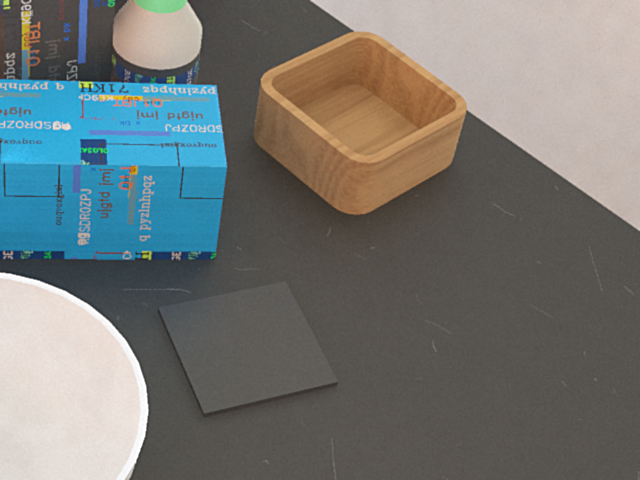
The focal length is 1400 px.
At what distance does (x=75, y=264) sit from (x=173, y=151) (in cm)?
8.8

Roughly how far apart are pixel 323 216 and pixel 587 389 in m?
0.182

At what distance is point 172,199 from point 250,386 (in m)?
0.108

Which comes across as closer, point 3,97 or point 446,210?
point 3,97

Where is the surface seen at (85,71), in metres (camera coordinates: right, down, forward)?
(-0.134, -0.096, 0.800)

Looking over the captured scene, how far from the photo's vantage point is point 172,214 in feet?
2.451

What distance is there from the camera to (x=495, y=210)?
0.840 meters

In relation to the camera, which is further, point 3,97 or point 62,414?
point 3,97

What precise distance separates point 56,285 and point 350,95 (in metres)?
0.247

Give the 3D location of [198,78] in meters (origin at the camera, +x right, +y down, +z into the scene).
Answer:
(-0.077, -0.103, 0.888)

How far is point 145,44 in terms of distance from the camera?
777 millimetres

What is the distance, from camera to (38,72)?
78.7 cm

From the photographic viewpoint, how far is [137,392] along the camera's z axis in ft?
2.077

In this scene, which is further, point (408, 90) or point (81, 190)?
point (408, 90)

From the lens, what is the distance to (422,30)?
1249mm

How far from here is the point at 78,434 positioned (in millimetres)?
664

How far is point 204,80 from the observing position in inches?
34.96

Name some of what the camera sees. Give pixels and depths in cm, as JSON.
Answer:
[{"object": "tile", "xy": [246, 348], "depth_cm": 73.0}]
